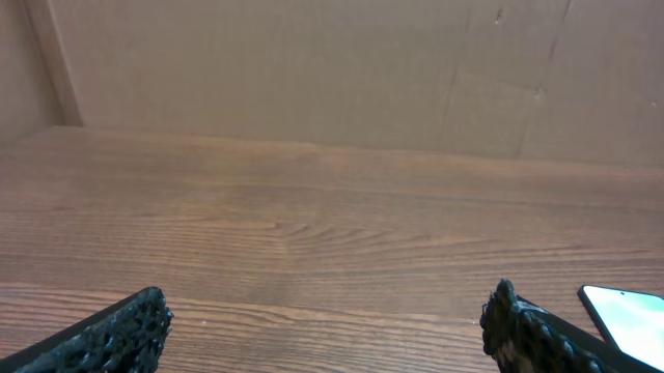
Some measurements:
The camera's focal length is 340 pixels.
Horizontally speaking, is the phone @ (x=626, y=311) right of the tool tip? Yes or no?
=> yes
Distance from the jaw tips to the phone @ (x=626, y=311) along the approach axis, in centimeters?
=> 15.4cm
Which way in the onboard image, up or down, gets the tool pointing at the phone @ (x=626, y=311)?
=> down
